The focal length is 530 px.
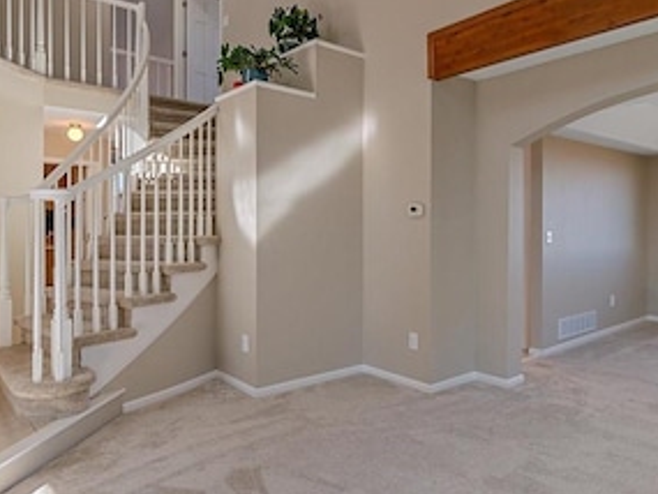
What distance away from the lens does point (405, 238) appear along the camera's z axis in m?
4.10

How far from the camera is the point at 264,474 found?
8.98 ft

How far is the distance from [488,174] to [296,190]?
1.51 m

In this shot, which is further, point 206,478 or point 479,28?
point 479,28

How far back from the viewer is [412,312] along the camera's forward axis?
4068 millimetres

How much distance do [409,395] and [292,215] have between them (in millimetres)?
1598

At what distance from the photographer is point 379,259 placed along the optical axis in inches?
171

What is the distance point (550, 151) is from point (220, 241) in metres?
3.39

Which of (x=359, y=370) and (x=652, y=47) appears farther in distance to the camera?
(x=359, y=370)

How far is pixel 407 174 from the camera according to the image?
4.07 metres

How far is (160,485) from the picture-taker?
8.72 feet

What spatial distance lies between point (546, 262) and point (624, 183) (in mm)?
2164

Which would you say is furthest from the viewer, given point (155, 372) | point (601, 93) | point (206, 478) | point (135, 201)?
point (135, 201)

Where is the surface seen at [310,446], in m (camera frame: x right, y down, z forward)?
(-0.07, 1.11, 3.05)

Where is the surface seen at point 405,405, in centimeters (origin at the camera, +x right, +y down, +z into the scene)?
(57, 109, 369)

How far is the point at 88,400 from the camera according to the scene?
3422 millimetres

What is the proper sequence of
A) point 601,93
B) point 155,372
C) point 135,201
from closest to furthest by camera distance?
point 601,93 < point 155,372 < point 135,201

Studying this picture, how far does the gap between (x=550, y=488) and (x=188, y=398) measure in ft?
8.25

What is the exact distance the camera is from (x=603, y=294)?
596 cm

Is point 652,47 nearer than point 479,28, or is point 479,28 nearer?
point 652,47

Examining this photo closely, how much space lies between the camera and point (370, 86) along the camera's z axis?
4.41 m

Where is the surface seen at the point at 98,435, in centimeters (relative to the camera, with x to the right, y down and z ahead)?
(-131, 109, 331)

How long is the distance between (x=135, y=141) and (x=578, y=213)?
462cm
